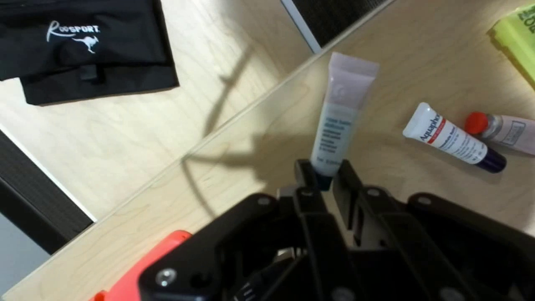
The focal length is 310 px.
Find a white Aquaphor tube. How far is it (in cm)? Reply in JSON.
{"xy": [454, 140], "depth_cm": 23.4}
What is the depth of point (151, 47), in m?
0.29
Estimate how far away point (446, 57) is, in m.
0.23
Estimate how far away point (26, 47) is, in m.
0.29
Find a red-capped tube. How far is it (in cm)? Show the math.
Pixel: (514, 133)
Opposite edges: (498, 144), (504, 115)
Apparent size = sqrt((504 - 498)^2 + (144 - 115)^2) = 30 px
Actual size: about 2.3 cm
Depth = focal length * actual size / apparent size = 310 * 2.3 / 30 = 23.8 cm
